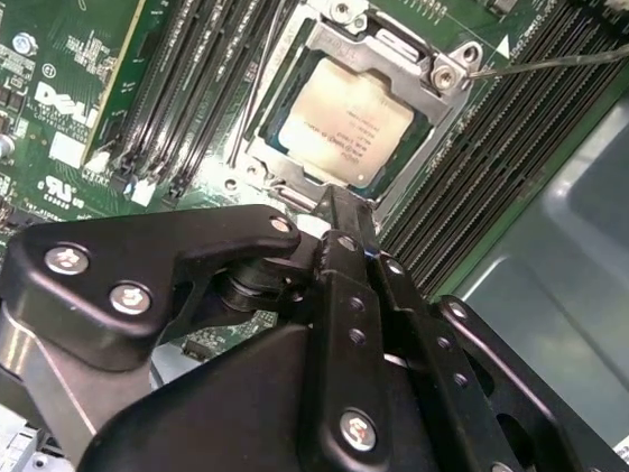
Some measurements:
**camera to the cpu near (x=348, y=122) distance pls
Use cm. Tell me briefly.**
17.6 centimetres, roughly.

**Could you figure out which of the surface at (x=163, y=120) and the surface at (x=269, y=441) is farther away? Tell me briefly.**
The more distant is the surface at (x=163, y=120).

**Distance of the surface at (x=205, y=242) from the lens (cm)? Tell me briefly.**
That's 9.2 centimetres.

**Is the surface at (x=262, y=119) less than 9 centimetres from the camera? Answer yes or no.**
No.

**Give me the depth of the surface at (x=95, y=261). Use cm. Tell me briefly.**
That's 7.2 centimetres.

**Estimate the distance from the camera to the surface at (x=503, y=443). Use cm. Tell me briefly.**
Maybe 7.4 centimetres.

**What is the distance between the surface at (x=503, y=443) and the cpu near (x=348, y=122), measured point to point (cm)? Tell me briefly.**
About 13.1 centimetres apart.

